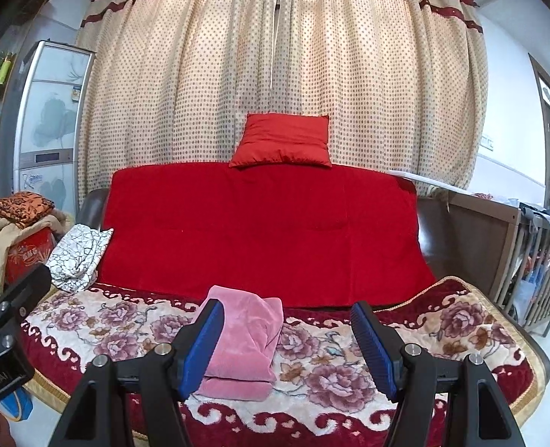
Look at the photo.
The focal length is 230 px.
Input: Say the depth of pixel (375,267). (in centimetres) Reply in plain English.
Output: Pixel (375,267) lies at roughly 73.8 cm from the camera.
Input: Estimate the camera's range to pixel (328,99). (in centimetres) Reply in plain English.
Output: The camera sees pixel (328,99) at a depth of 102.9 cm.
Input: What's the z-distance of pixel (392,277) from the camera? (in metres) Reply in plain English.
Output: Measured from the camera, pixel (392,277) is 0.725 m away.
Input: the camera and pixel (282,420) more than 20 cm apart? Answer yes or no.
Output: yes
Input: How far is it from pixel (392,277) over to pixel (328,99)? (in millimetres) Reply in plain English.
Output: A straight line from pixel (392,277) to pixel (328,99) would be 886 mm long.
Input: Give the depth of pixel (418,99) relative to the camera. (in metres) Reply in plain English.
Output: The depth of pixel (418,99) is 0.948 m.
